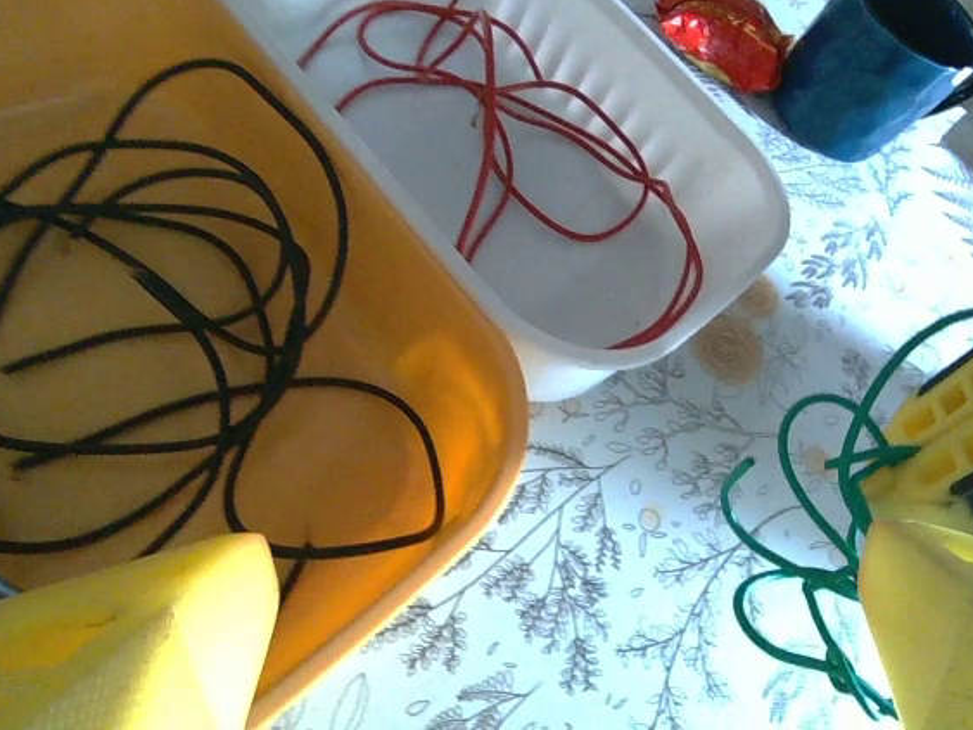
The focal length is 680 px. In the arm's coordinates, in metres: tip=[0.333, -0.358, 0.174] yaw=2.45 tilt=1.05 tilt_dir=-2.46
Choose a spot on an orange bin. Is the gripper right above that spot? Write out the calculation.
Orange bin: pixel (427, 419)
Going straight down, the gripper lands at: (409, 664)
Error right in the image ≈ -0.003 m
Error up in the image ≈ 0.078 m
Image right, in the arm's axes = (cos(yaw), sin(yaw)) = (cos(2.45), sin(2.45)) = (-0.770, 0.638)
Image up, in the arm's axes = (-sin(yaw), cos(yaw)) = (-0.638, -0.770)
Move = error right × image right + error up × image up = -0.003 × (-0.770, 0.638) + 0.078 × (-0.638, -0.770) = (-0.047, -0.062) m
Target = tip + move = (0.333, -0.358) + (-0.047, -0.062) = (0.286, -0.420) m
Distance to move = √((-0.047)² + (-0.062)²) = 0.078 m
Lined up (within 0.02 m)? 0.078 ≥ 0.02, so no
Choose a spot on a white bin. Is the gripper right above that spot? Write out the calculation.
White bin: pixel (721, 196)
Going straight down, the gripper lands at: (409, 664)
Error right in the image ≈ 0.116 m
Error up in the image ≈ 0.192 m
Image right, in the arm's axes = (cos(yaw), sin(yaw)) = (cos(2.45), sin(2.45)) = (-0.770, 0.638)
Image up, in the arm's axes = (-sin(yaw), cos(yaw)) = (-0.638, -0.770)
Move = error right × image right + error up × image up = 0.116 × (-0.770, 0.638) + 0.192 × (-0.638, -0.770) = (-0.212, -0.074) m
Target = tip + move = (0.333, -0.358) + (-0.212, -0.074) = (0.121, -0.432) m
Distance to move = √((-0.212)² + (-0.074)²) = 0.225 m
Lined up (within 0.02 m)? 0.225 ≥ 0.02, so no
